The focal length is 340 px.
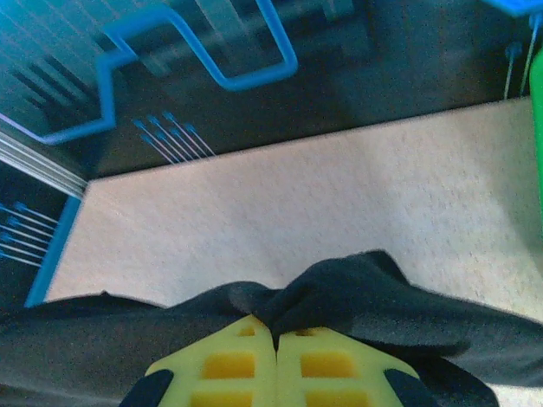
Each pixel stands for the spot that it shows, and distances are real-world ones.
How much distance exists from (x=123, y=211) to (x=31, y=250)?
0.25 meters

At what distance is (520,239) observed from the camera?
39.6cm

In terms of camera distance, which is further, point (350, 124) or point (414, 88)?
point (350, 124)

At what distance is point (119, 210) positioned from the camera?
744mm

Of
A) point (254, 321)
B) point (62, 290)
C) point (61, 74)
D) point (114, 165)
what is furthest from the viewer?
point (114, 165)

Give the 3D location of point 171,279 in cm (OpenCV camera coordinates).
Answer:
(-17.7, 13.3, 59.5)

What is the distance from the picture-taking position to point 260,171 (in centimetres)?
61.9

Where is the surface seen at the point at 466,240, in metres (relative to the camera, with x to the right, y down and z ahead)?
(0.245, 0.046, 0.421)

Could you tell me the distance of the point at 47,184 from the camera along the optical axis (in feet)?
2.69

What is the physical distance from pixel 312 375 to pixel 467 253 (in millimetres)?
416

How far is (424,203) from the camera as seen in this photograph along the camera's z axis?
1.526 ft

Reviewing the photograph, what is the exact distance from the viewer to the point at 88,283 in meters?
0.68

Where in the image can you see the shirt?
(384, 297)

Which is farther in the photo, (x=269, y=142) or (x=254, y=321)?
(x=269, y=142)

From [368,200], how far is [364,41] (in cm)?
21.6

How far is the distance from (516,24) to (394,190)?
238 mm

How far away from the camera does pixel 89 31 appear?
467mm

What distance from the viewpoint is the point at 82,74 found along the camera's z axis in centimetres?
54.0
